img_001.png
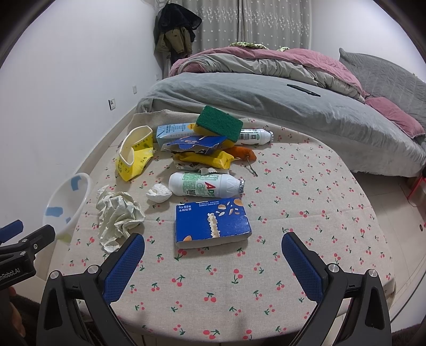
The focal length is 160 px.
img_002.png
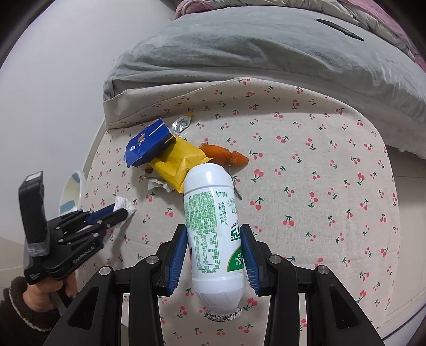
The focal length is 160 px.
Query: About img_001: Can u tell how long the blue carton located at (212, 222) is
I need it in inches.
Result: 3.5
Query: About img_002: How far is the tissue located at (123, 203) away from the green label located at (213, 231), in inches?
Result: 7.1
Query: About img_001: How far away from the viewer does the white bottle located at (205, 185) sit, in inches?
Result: 9.2
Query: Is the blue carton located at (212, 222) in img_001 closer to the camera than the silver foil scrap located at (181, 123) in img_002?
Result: Yes.
